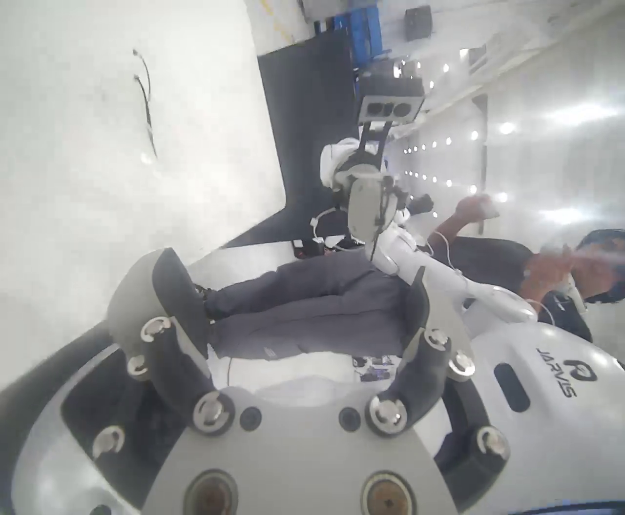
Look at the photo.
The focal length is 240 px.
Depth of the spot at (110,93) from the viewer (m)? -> 0.23 m
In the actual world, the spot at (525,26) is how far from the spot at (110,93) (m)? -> 6.26 m
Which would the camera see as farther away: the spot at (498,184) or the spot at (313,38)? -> the spot at (498,184)
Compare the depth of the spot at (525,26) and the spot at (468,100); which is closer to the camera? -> the spot at (525,26)
